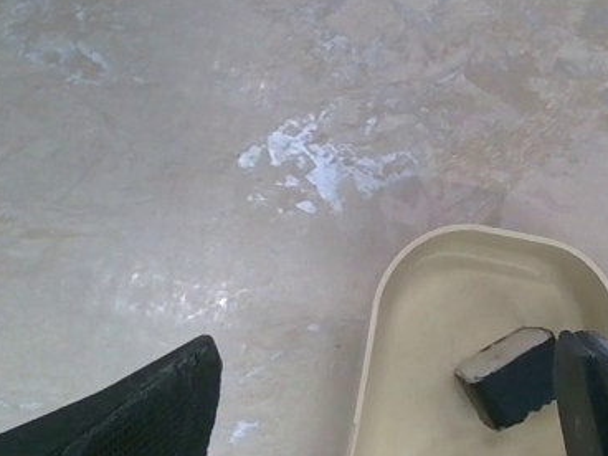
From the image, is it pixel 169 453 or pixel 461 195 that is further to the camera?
pixel 461 195

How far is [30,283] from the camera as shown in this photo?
31.5 cm

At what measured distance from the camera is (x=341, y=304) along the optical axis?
312mm

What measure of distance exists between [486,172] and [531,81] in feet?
0.161

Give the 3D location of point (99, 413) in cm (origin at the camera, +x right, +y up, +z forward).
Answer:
(-2.8, -2.6, 10.6)

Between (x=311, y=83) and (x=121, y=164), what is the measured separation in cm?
8.8

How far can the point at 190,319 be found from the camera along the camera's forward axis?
312 mm

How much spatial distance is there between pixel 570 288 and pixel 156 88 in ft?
0.653

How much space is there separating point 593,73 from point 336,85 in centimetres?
12.3

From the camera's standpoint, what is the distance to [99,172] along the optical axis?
1.046ft

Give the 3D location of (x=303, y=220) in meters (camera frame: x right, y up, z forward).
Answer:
(0.001, 0.003, 0.316)

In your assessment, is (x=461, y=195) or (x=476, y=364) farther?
(x=461, y=195)

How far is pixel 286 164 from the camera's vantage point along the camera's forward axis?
1.043 feet

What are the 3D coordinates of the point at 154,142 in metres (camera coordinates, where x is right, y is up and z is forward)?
(-0.062, 0.036, 0.320)

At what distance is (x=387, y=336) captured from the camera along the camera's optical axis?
1.018ft

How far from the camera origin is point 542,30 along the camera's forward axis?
0.322 meters

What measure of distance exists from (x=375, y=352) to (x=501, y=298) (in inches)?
2.40

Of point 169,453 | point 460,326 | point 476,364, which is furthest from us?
point 460,326

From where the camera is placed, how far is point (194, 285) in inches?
12.36

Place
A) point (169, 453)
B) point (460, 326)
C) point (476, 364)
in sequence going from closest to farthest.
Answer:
point (169, 453)
point (476, 364)
point (460, 326)

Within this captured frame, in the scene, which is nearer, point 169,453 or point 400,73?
point 169,453

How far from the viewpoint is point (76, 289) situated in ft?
1.031

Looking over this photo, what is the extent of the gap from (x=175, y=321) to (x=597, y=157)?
0.203m
